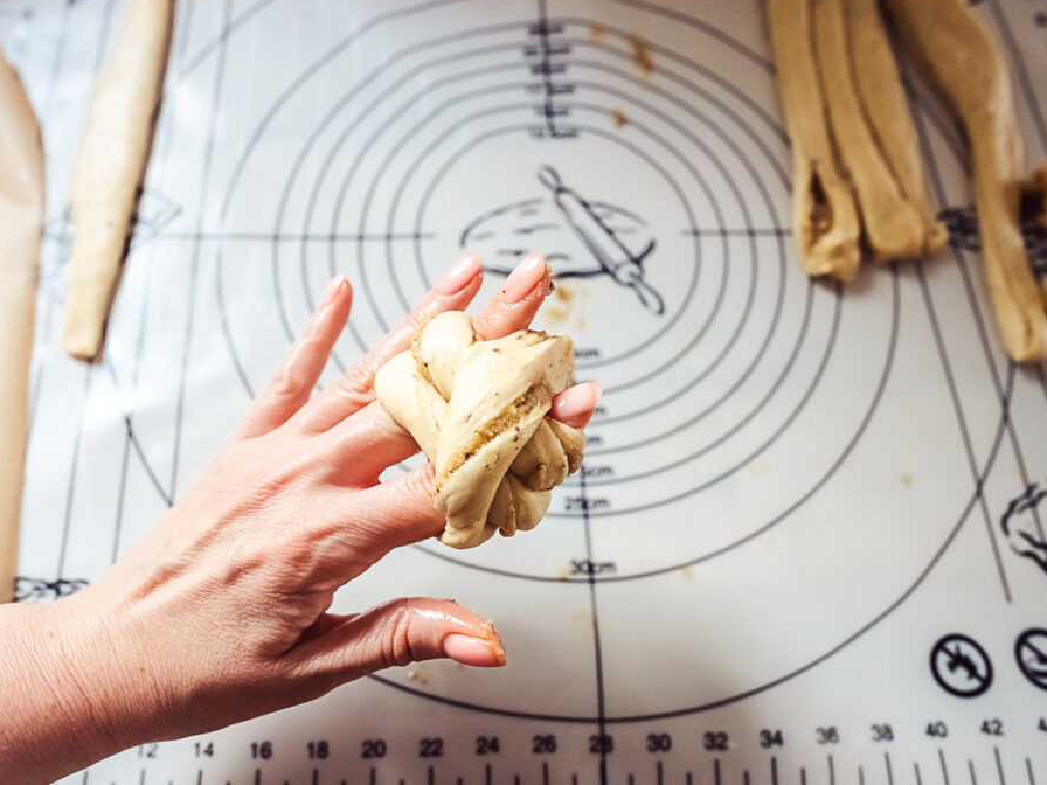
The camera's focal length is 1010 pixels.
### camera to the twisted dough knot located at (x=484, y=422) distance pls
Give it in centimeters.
Roughly 27.4 centimeters.

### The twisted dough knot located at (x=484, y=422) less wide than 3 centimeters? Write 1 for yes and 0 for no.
0

